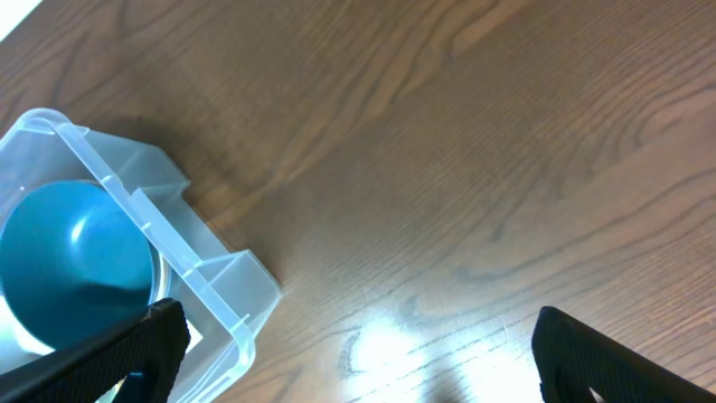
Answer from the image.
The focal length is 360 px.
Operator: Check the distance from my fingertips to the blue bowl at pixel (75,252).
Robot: about 0.442 m
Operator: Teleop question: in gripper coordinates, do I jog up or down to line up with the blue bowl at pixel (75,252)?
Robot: down
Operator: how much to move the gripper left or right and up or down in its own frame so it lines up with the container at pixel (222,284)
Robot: left 0.116 m, then down 0.126 m
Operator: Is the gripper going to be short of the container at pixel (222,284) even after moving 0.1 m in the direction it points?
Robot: yes
